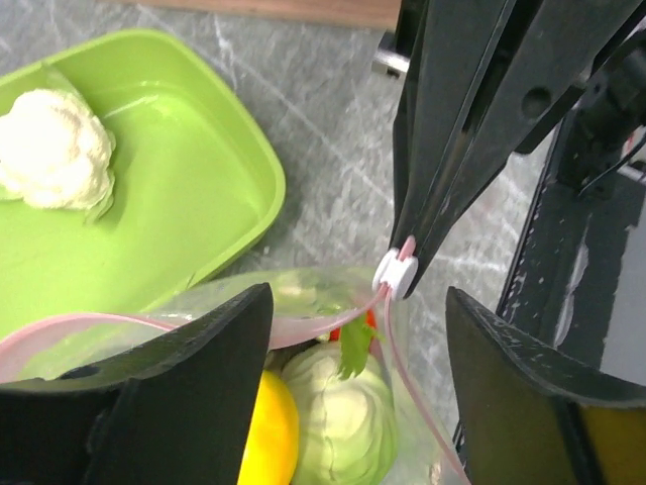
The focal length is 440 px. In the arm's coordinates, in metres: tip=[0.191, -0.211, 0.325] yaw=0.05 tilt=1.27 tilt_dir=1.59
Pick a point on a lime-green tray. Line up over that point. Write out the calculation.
Lime-green tray: at (39, 267)
Where the gripper would land: (340, 376)
Offset right in the picture ≈ -0.310 m
Offset up in the picture ≈ 0.097 m
Picture right, in the arm's axes = (cos(yaw), sin(yaw)) = (cos(0.05), sin(0.05)) = (0.999, 0.050)
Picture up, in the arm's axes = (-sin(yaw), cos(yaw)) = (-0.050, 0.999)
Move = offset right × picture right + offset up × picture up = -0.310 × (0.999, 0.050) + 0.097 × (-0.050, 0.999) = (-0.315, 0.081) m
Goal = tip + move = (0.191, -0.211) + (-0.315, 0.081) = (-0.124, -0.130) m
Distance to move = √((-0.315)² + 0.081²) = 0.325 m
Already lined up (within 0.02 m)? 0.325 ≥ 0.02, so no
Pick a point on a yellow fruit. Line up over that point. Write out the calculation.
Yellow fruit: at (268, 462)
Where the gripper would land: (340, 376)
Offset right in the picture ≈ -0.039 m
Offset up in the picture ≈ -0.062 m
Picture right, in the arm's axes = (cos(yaw), sin(yaw)) = (cos(0.05), sin(0.05)) = (0.999, 0.050)
Picture up, in the arm's axes = (-sin(yaw), cos(yaw)) = (-0.050, 0.999)
Move = offset right × picture right + offset up × picture up = -0.039 × (0.999, 0.050) + (-0.062) × (-0.050, 0.999) = (-0.036, -0.064) m
Goal = tip + move = (0.191, -0.211) + (-0.036, -0.064) = (0.155, -0.275) m
Distance to move = √((-0.036)² + (-0.064)²) = 0.073 m
Already lined up (within 0.02 m)? 0.073 ≥ 0.02, so no
